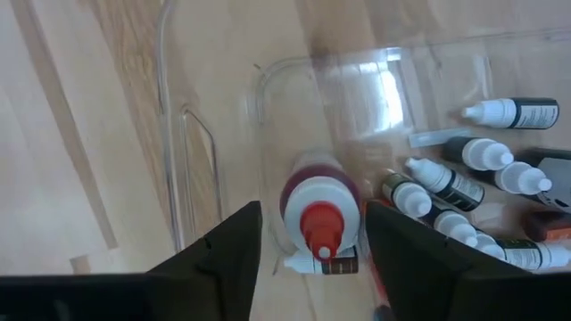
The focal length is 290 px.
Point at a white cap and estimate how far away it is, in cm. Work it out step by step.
Location: (522, 179)
Edges: (521, 193), (525, 163)
Size in pixels = sqrt((525 - 521)^2 + (193 - 163)^2) = 30 px
Physical size: about 1.6 cm
Depth = focal length * physical size / size in pixels = 290 * 1.6 / 30 = 15.5 cm
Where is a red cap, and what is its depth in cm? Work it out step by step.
Location: (322, 223)
Edges: (313, 202), (335, 255)
Size in pixels = sqrt((335 - 313)^2 + (255 - 202)^2) = 57 px
Physical size: about 1.8 cm
Depth = focal length * physical size / size in pixels = 290 * 1.8 / 57 = 9.2 cm
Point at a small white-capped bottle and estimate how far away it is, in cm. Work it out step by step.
Location: (514, 112)
Edges: (510, 98), (510, 127)
Size in pixels = 127 - 98 = 29 px
Physical size: about 1.7 cm
Depth = focal length * physical size / size in pixels = 290 * 1.7 / 29 = 17.0 cm
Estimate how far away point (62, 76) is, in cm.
20.8
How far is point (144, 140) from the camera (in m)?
0.209
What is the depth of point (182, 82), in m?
0.202
